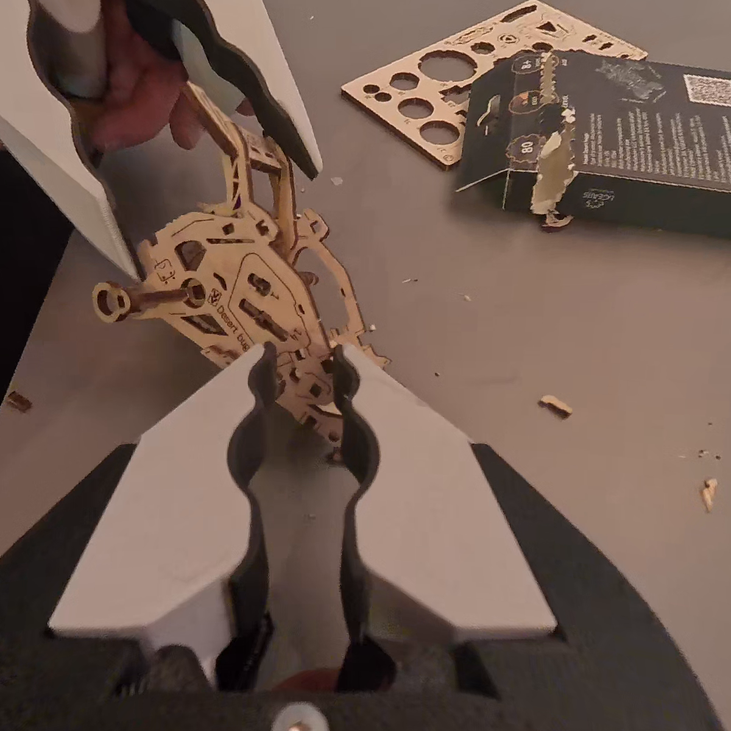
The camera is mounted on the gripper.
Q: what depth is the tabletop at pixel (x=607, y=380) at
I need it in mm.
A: About 208 millimeters from the camera.
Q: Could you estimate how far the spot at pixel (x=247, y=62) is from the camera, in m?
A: About 0.162 meters from the camera.
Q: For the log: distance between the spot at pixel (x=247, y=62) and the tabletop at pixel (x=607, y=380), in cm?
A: approx 17.5 centimeters
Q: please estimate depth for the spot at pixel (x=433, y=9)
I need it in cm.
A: Close to 36.0 centimeters.
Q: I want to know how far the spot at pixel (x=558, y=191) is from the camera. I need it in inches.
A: 9.5 inches.
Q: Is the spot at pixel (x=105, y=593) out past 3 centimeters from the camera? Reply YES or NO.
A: YES
